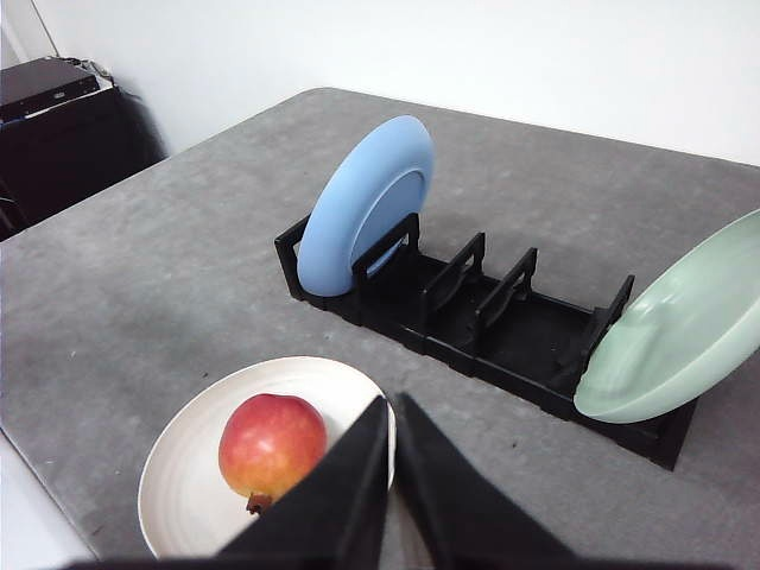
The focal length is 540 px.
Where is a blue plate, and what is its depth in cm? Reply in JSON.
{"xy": [378, 184], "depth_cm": 46.4}
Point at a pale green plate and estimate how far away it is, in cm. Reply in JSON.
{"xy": [690, 329], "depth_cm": 43.5}
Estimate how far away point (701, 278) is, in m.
0.448
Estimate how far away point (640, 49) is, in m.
0.700
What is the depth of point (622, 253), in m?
0.590
